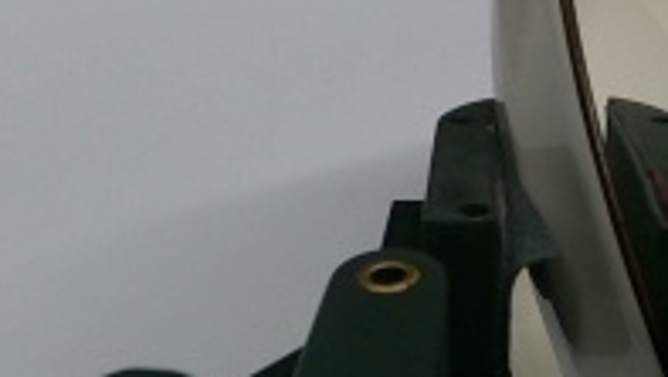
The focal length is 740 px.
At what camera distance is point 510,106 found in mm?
92

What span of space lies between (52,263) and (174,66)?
9.7 cm

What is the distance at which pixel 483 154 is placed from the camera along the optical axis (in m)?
0.092

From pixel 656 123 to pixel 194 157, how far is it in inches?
7.51

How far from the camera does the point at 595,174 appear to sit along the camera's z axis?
0.074 meters

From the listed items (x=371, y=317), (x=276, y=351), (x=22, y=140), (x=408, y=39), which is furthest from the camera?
(x=408, y=39)

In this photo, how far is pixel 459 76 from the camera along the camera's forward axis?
0.971ft

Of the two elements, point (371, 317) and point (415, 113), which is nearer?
point (371, 317)

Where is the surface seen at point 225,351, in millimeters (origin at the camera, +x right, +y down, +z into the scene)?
(-27, 43, 208)

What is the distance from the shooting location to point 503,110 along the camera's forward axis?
3.70 inches

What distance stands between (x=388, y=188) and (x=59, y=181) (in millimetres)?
103

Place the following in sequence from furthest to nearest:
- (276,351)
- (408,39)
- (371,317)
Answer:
(408,39) > (276,351) > (371,317)

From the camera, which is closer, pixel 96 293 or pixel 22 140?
pixel 96 293

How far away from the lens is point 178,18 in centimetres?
32.0

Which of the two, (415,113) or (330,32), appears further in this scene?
(330,32)

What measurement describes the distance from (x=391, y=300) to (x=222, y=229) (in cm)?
17.3

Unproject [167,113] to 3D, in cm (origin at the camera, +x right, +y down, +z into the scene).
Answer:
(-5.7, -2.7, 27.6)

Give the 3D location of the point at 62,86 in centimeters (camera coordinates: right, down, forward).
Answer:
(-9.5, -3.7, 28.5)

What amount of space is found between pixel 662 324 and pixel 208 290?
0.541 ft

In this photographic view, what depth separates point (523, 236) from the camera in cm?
8.5

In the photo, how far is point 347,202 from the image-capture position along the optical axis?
24.7 cm

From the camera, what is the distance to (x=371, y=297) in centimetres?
7.0
